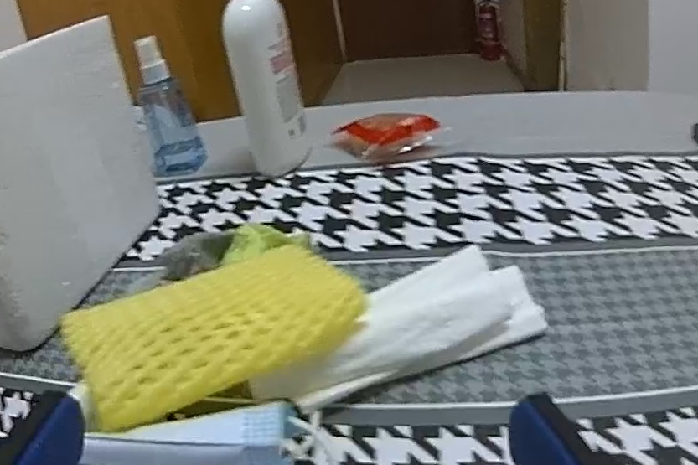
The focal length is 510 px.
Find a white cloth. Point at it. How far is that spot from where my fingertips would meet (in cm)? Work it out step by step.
Where the fingertips would meet: at (299, 390), depth: about 12.9 cm
White cloth: at (427, 333), depth: about 20.5 cm
Forward = object depth - fingertip depth = 20.5 - 12.9 = 7.6 cm
Right of the fingertips: about 5.4 cm
Down from the fingertips: about -0.2 cm
Total distance = sqrt(forward^2 + right^2 + down^2) = sqrt(7.6^2 + 5.4^2 + (-0.2)^2) = 9.3 cm
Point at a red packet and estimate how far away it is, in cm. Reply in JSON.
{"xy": [386, 135], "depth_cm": 38.3}
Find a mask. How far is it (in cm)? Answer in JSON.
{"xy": [193, 446], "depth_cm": 14.8}
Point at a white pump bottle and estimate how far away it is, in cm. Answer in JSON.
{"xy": [264, 71], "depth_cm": 36.5}
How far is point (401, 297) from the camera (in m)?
0.217
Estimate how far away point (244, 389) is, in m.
0.193
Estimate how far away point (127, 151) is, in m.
0.349
